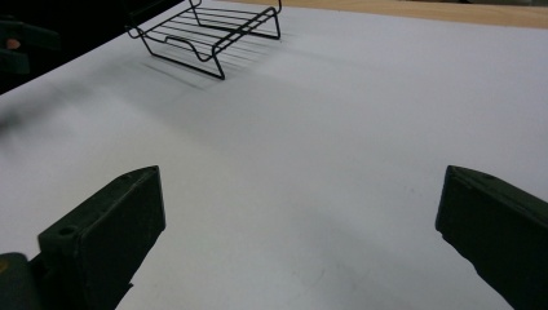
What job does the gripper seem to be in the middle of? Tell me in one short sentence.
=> It isn't clear, as the gripper is open and holding nothing, though it may be about to reach for something.
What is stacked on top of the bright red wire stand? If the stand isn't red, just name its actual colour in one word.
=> Black
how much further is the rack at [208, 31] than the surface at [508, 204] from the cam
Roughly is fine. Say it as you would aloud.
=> Forty-one centimetres
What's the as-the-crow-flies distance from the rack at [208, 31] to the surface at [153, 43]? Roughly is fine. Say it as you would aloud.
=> Eleven centimetres
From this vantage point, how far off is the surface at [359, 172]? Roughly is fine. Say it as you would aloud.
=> Twenty-one centimetres
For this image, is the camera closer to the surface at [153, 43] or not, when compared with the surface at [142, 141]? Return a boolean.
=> False
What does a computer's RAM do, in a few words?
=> Temporarily stores data in use
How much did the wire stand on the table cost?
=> The photo can't show what it cost.
